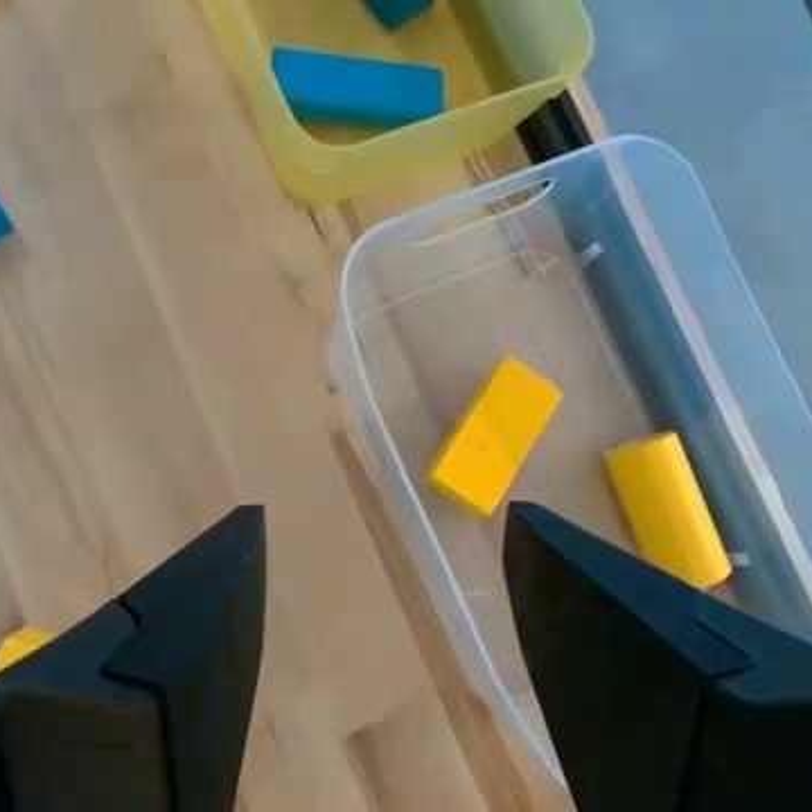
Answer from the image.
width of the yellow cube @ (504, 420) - 30 millimeters.
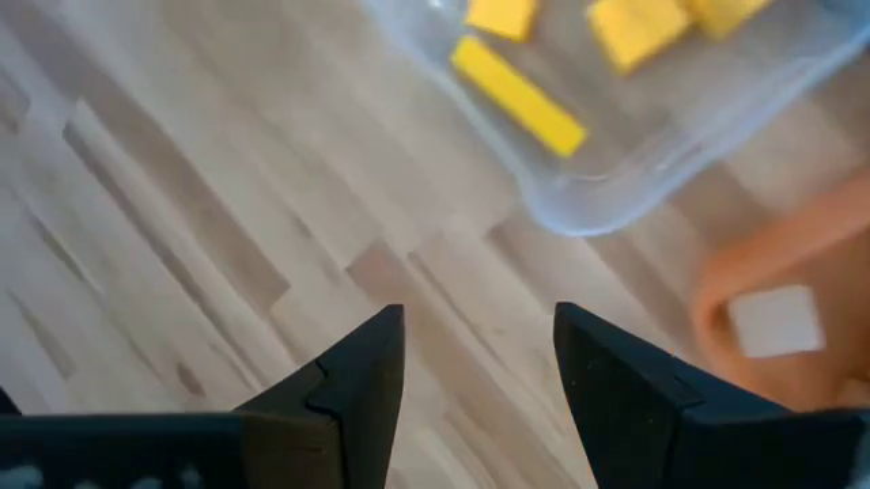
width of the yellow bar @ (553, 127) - 17 millimeters.
